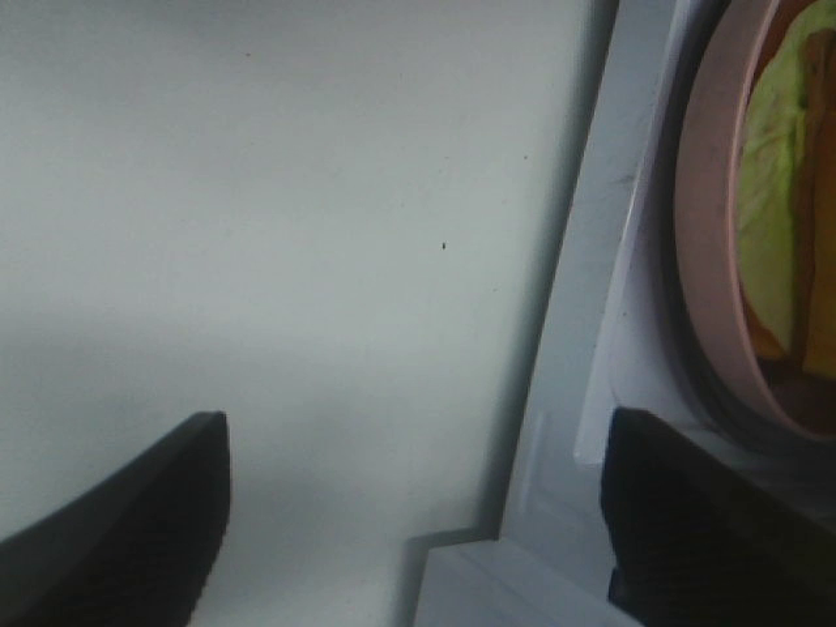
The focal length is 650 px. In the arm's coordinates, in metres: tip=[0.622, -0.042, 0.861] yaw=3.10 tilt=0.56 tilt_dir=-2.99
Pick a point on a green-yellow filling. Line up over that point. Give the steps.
Green-yellow filling: at (771, 222)
Spot straight below the gripper: (232, 306)
Gap right in the picture ≈ 0.180 m
Gap up in the picture ≈ 0.024 m
Picture right, in the arm's axes = (cos(yaw), sin(yaw)) = (cos(3.10), sin(3.10)) = (-0.999, 0.042)
Picture up, in the arm's axes = (-sin(yaw), cos(yaw)) = (-0.042, -0.999)
Move = gap right × picture right + gap up × picture up = 0.180 × (-0.999, 0.042) + 0.024 × (-0.042, -0.999) = (-0.181, -0.016) m
Target = tip + move = (0.622, -0.042) + (-0.181, -0.016) = (0.441, -0.058) m
Distance to move = √((-0.181)² + (-0.016)²) = 0.182 m
Lined up to begin with (within 0.02 m)? 0.182 ≥ 0.02, so no
